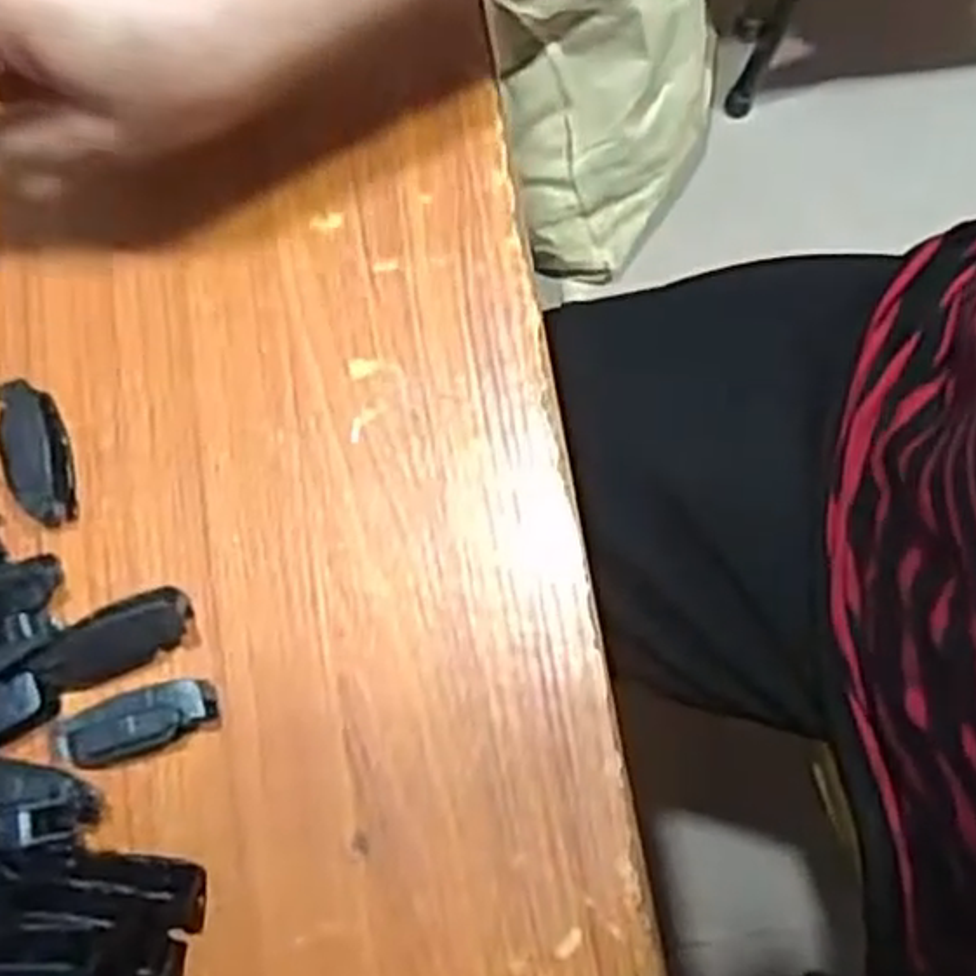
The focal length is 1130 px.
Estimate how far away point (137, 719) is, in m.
0.35
